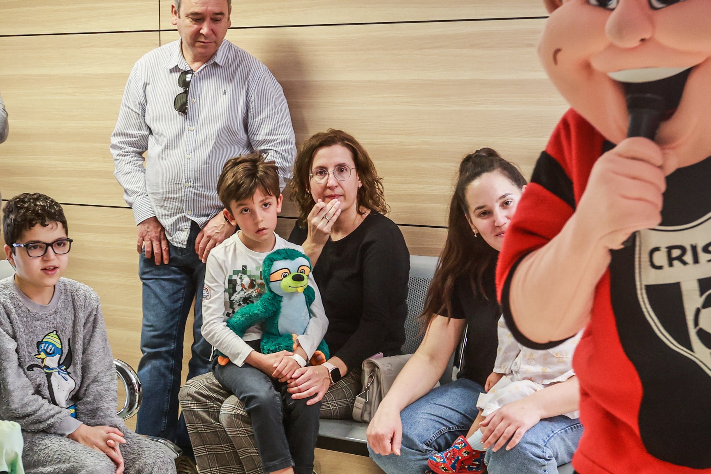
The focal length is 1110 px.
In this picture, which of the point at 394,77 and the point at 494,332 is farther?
the point at 394,77

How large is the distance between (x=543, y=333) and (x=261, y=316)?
176 centimetres

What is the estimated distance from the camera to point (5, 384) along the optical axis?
2.57 m

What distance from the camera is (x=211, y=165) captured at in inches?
140

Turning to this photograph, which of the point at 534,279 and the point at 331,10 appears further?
the point at 331,10

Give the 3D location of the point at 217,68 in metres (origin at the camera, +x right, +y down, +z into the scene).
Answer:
(-0.45, -0.54, 3.57)

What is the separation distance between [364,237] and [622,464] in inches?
76.2

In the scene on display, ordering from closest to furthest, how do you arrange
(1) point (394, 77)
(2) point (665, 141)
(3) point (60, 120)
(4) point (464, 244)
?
(2) point (665, 141)
(4) point (464, 244)
(1) point (394, 77)
(3) point (60, 120)

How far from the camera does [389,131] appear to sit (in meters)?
3.53

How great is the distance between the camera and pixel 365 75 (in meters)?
3.55

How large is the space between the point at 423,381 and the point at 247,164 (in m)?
0.78

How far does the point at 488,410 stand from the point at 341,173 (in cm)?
90

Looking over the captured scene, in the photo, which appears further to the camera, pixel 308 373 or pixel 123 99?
pixel 123 99

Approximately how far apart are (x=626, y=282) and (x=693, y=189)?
132 mm

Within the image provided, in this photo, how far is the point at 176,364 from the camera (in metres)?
3.69

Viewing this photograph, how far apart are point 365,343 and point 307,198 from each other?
50 centimetres

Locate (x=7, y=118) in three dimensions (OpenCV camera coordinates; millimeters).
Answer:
(-1268, -434, 3942)

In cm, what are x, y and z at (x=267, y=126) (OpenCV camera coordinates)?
(-28, -35, 356)

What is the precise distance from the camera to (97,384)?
2754 millimetres

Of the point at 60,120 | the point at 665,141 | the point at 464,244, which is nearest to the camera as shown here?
the point at 665,141

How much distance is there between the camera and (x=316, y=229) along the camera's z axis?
3.28 m

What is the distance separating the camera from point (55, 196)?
14.1 feet

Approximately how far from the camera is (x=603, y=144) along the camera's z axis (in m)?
1.38
